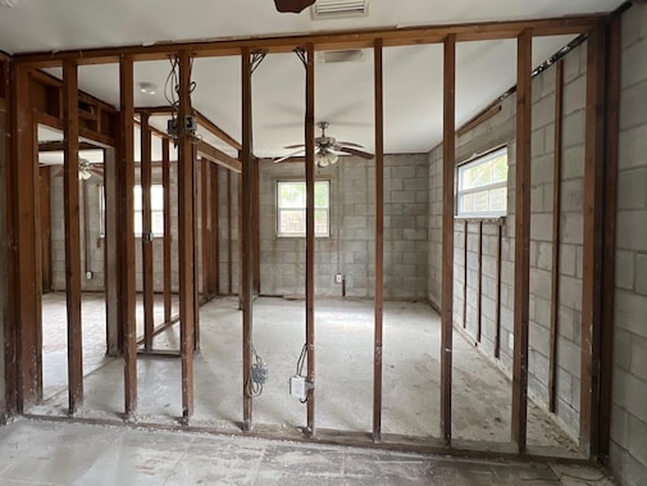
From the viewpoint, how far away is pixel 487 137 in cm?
342

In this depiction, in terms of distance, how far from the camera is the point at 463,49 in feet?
7.15

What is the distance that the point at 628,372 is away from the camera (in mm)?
1856

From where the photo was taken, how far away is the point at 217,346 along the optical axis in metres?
3.65

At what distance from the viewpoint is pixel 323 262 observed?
581 centimetres

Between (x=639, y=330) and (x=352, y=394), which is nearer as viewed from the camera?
(x=639, y=330)

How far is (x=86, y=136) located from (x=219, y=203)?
3297 millimetres

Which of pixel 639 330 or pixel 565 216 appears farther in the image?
pixel 565 216

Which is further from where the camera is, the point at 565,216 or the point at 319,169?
the point at 319,169

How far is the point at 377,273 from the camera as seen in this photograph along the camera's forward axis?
7.01 feet

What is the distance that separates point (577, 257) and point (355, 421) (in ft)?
5.37

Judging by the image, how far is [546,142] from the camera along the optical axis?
2440mm

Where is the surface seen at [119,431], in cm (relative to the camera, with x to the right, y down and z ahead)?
(-126, 115, 213)

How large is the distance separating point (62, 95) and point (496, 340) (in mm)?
3950

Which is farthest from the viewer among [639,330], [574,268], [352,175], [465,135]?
[352,175]

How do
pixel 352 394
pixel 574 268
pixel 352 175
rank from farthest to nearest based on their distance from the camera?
pixel 352 175, pixel 352 394, pixel 574 268

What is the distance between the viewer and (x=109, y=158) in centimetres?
310

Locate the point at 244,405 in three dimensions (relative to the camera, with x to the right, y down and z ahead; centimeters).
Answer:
(-50, 99, 218)

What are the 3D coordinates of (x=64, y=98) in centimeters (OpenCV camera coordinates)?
(-166, -93, 212)

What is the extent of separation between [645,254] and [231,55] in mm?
2394

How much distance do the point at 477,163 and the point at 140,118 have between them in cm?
337

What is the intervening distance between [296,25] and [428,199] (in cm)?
414

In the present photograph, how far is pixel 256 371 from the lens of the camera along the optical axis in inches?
85.1
